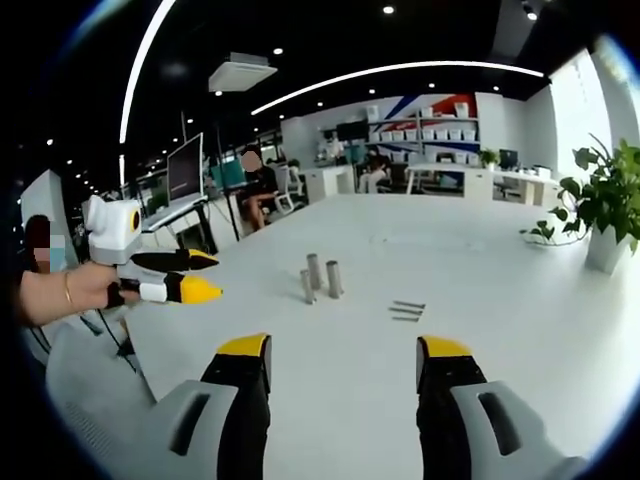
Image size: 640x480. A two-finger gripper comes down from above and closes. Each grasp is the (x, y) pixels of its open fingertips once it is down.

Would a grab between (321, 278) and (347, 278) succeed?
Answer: Yes

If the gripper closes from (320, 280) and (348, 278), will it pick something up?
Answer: Yes

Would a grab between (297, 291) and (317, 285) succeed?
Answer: Yes

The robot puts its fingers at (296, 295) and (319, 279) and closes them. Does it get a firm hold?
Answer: No

